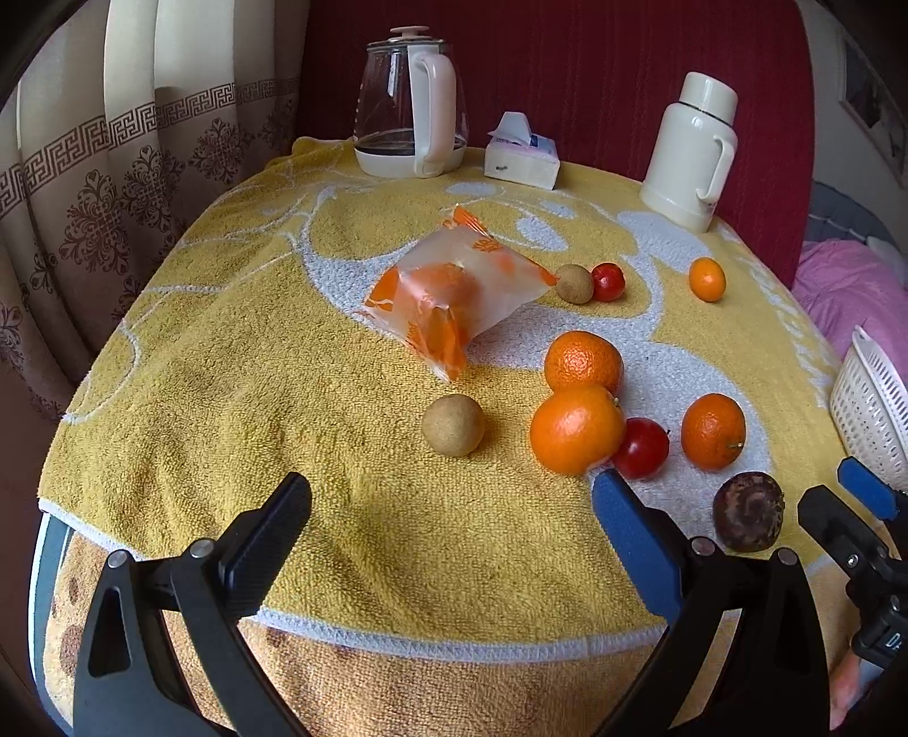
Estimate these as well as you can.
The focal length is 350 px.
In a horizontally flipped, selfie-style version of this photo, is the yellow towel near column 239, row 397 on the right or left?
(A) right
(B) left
A
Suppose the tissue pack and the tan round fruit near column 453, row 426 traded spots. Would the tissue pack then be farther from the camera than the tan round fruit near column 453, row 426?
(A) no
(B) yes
A
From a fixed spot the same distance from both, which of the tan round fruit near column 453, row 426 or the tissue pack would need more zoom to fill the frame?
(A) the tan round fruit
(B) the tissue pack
A
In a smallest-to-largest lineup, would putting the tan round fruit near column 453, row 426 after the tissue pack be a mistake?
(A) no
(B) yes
B
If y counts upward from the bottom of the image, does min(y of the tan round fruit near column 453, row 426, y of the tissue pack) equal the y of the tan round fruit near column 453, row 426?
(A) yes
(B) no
A
